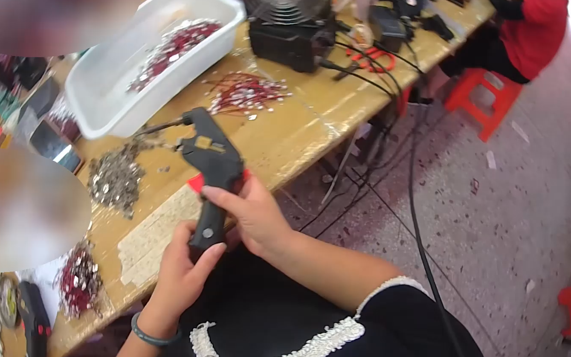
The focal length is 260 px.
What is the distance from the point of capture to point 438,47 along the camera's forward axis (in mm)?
494

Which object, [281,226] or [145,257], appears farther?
[145,257]

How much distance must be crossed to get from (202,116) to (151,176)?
166 millimetres

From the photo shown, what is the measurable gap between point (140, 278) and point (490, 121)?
1.92m

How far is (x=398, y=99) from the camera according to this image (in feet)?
4.02

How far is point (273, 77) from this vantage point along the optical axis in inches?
18.63

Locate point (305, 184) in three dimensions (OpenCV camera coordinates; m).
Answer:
(0.084, 0.027, 1.138)

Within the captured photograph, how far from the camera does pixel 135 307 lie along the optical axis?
33.7 centimetres

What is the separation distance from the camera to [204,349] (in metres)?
0.23

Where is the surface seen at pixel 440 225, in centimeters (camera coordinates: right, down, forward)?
(76.2, 22.2, 110.8)

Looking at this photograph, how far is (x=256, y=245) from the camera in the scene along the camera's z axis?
32.6cm

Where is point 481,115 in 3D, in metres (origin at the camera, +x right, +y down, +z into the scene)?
(1.267, -0.417, 1.314)

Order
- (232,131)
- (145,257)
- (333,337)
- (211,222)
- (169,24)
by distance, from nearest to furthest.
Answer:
(333,337), (211,222), (145,257), (232,131), (169,24)

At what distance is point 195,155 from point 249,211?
0.332 feet

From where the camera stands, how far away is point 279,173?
15.69 inches

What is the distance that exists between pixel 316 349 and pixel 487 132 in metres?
1.73

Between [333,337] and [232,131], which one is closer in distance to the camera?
[333,337]

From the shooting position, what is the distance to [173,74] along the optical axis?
0.40m

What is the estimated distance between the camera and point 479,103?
1.33m

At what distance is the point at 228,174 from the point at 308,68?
0.885ft

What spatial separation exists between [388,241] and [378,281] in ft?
2.80

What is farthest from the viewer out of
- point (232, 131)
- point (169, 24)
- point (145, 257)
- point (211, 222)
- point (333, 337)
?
point (169, 24)

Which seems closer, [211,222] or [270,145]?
[211,222]
